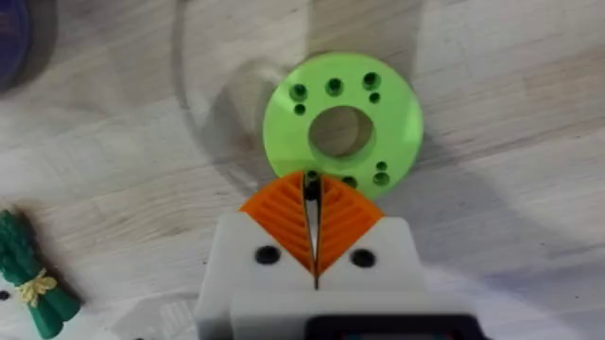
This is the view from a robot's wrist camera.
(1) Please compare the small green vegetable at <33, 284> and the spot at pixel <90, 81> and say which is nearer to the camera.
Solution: The spot at pixel <90, 81> sits closer.
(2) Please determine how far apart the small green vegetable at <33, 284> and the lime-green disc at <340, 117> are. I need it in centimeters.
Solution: About 25.3 centimetres, straight-line.
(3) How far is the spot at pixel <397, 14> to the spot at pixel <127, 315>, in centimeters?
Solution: About 30.3 centimetres, straight-line.
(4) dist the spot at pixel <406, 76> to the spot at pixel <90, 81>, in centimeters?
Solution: Best guess: 19.0 centimetres.
